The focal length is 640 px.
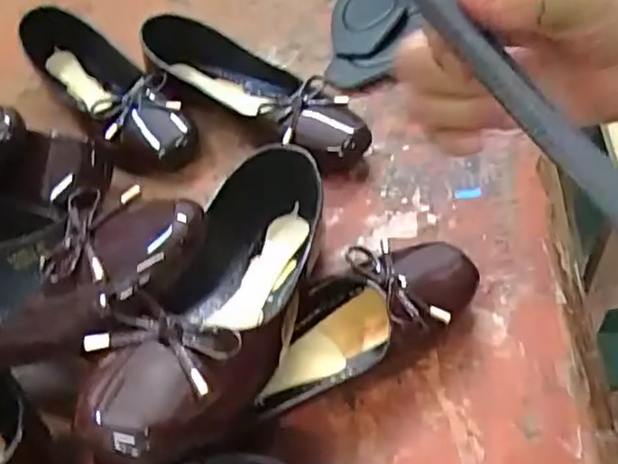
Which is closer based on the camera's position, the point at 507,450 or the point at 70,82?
the point at 507,450

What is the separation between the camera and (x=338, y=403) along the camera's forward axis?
41.0 cm

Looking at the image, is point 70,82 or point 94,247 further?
point 70,82

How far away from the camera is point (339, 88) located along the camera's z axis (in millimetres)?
626

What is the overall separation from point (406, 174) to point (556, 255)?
137mm

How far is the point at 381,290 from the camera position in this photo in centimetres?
40.8

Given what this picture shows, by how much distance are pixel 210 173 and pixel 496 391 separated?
310mm

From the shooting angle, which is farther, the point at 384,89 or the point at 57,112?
the point at 57,112

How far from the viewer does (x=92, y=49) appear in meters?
0.687

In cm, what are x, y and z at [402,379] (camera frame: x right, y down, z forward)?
(6.0, 9.4, 41.0)

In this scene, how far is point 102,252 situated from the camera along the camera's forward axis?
35.7 centimetres

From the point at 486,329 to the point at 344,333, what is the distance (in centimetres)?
9.6

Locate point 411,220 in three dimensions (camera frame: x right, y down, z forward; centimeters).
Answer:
(8.1, -0.9, 50.6)

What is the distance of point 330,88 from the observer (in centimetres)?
62.8

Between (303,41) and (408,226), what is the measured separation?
265 millimetres

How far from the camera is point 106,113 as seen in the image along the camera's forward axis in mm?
575

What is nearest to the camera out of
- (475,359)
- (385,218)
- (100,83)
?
(475,359)

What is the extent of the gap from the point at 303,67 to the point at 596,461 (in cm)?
48.5

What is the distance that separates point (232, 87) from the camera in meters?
0.637

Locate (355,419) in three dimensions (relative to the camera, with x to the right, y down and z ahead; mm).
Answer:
(29, 117, 402)

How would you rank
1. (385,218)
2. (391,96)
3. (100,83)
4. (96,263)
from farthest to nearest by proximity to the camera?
(100,83) → (391,96) → (385,218) → (96,263)

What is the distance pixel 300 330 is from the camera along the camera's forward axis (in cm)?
44.8

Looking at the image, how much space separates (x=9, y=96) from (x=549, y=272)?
0.604m
